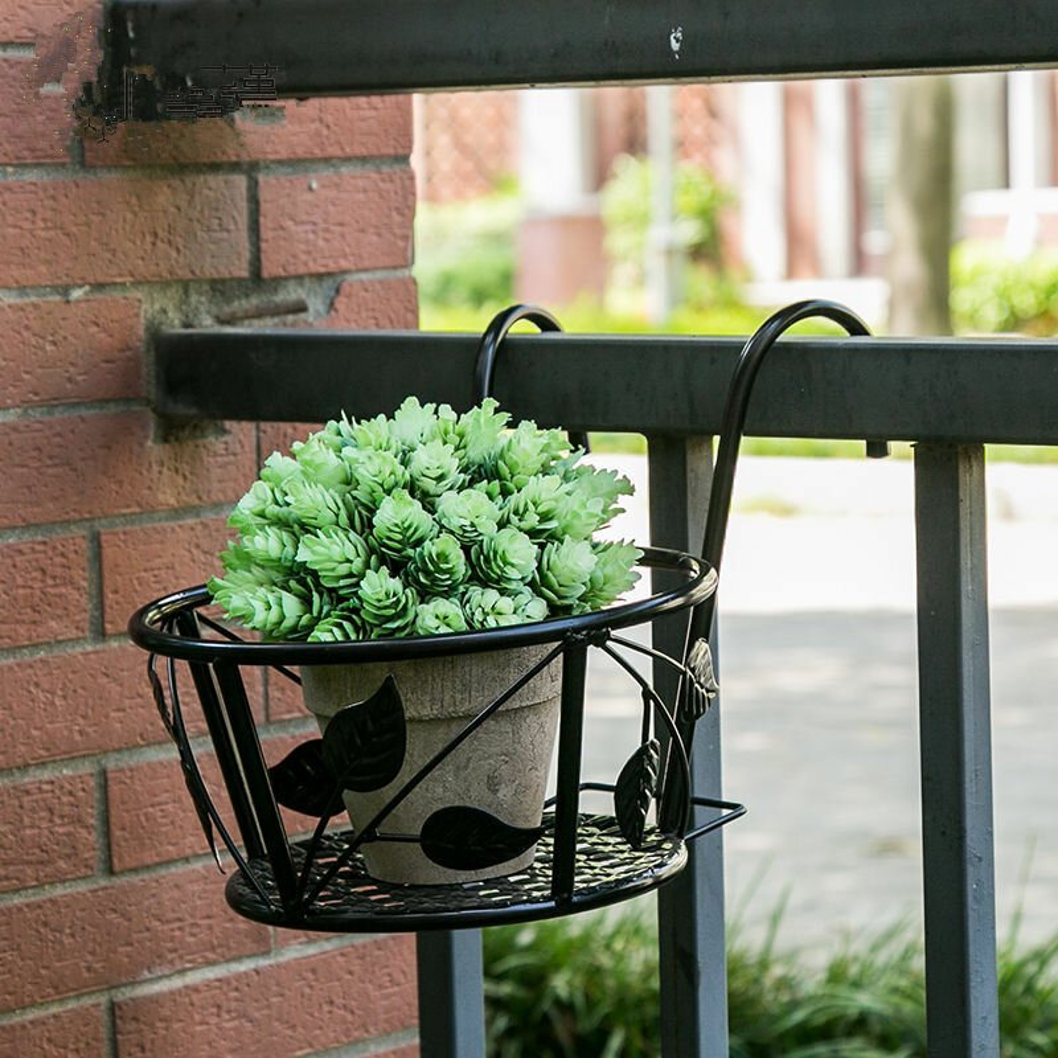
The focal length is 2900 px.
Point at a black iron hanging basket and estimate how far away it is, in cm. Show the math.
Pixel: (394, 773)
Edges: (214, 852), (865, 328)
Span in the image = √((865 - 214)² + (852 - 328)²) = 836 px
Real span ≈ 36.7 cm
Distance = focal length · real span / span in the image = 2900 · 36.7 / 836 = 127.3 cm
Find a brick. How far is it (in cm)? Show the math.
Pixel: (267, 135)
Edges: (85, 151), (410, 122)
Span in the image = √((410 - 85)² + (151 - 122)²) = 326 px
Real span ≈ 19.4 cm
Distance = focal length · real span / span in the image = 2900 · 19.4 / 326 = 172.6 cm
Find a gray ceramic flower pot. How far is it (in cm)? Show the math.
Pixel: (471, 766)
Edges: (363, 851), (545, 644)
Span in the image = √((545 - 363)² + (851 - 644)²) = 276 px
Real span ≈ 12.1 cm
Distance = focal length · real span / span in the image = 2900 · 12.1 / 276 = 127.1 cm
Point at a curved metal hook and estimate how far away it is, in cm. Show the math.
Pixel: (729, 479)
Edges: (661, 824), (784, 308)
Span in the image = √((784 - 661)² + (824 - 308)²) = 530 px
Real span ≈ 24.1 cm
Distance = focal length · real span / span in the image = 2900 · 24.1 / 530 = 131.9 cm
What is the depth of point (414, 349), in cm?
151.7
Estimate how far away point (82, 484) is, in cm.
164.7
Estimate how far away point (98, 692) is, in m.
1.666
